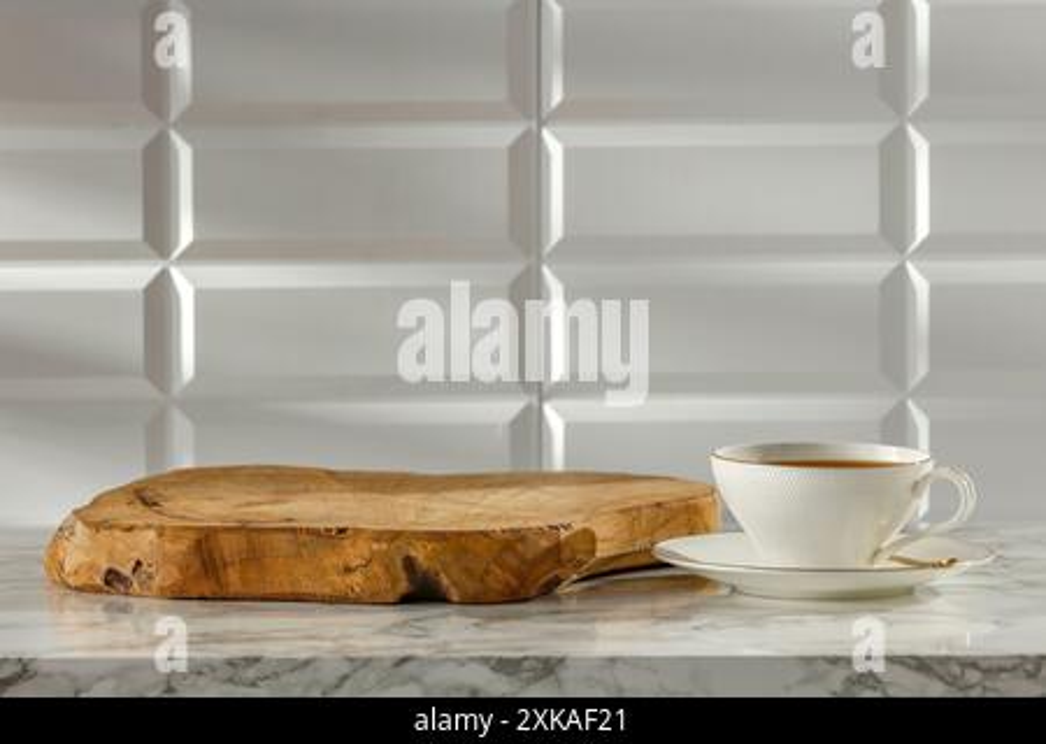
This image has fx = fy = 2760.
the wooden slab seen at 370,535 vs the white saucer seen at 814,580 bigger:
the wooden slab
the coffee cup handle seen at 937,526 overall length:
0.2 feet
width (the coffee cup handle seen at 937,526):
0.1 feet
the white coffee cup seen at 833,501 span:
0.4 feet
